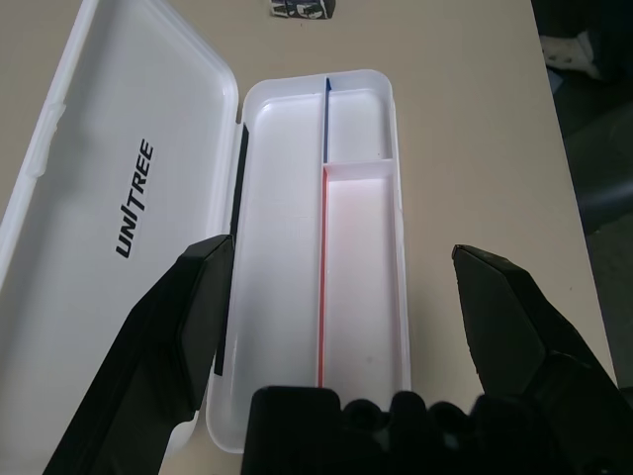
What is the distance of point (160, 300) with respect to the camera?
0.281 ft

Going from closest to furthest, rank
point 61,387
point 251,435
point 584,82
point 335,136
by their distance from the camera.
point 251,435, point 61,387, point 335,136, point 584,82

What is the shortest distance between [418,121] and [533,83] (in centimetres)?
6.6

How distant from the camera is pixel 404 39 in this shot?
245 mm

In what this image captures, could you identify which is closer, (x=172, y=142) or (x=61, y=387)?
(x=61, y=387)

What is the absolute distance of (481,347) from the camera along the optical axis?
102 mm

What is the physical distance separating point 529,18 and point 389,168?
133mm

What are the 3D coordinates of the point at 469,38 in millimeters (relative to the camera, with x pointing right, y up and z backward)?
(93, 122, -235)

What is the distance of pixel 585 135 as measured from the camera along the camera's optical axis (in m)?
0.362

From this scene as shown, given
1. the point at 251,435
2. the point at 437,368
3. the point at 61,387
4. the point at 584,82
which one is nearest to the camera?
the point at 251,435

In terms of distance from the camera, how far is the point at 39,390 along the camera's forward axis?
12.0 centimetres

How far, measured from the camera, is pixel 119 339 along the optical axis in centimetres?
7.6

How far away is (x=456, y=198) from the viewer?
19.8 centimetres

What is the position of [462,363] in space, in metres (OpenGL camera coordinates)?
(0.063, -0.054, -0.168)

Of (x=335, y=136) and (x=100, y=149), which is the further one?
(x=335, y=136)

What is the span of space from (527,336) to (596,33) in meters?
1.387

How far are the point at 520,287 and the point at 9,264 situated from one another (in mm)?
142

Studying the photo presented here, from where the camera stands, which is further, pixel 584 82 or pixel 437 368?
pixel 584 82

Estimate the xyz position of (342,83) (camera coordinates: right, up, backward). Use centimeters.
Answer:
(1.6, 9.1, -22.9)

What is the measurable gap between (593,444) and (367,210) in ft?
0.481

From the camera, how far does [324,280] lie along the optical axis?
192 millimetres

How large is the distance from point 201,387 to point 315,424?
0.042 m

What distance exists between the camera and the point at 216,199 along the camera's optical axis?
0.206 m
